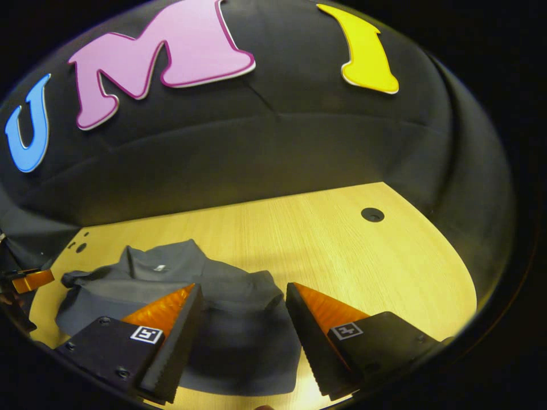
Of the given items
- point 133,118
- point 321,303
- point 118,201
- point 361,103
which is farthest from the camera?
point 118,201

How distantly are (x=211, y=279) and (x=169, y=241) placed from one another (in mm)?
170

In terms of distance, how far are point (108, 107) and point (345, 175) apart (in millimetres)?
546

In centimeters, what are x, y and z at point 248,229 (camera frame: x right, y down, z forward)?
(-5.0, 5.8, 37.0)

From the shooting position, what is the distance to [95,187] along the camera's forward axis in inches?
11.72

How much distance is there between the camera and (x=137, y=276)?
263 millimetres

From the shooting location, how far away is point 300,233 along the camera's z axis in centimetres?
34.6

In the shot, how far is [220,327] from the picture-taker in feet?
0.574

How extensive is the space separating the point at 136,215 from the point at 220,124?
378 mm

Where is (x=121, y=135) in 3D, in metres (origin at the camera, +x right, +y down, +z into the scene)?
(-0.278, -0.159, 0.235)

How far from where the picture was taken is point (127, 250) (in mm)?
308

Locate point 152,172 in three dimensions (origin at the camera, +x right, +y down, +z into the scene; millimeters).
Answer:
(-253, -83, 323)

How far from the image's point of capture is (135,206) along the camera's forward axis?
0.388 meters

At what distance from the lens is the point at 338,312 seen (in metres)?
0.092

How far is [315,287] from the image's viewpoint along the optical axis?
0.238m

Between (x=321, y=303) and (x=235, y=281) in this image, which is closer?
(x=321, y=303)

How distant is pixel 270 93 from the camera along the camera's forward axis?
258mm

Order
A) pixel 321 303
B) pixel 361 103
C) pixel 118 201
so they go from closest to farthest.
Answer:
pixel 321 303, pixel 361 103, pixel 118 201

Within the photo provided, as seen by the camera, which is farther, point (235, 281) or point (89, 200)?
point (89, 200)

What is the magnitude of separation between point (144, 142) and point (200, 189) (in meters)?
0.177

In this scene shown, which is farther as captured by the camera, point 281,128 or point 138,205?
point 138,205

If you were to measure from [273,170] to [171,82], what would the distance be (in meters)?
0.286

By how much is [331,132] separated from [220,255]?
351mm
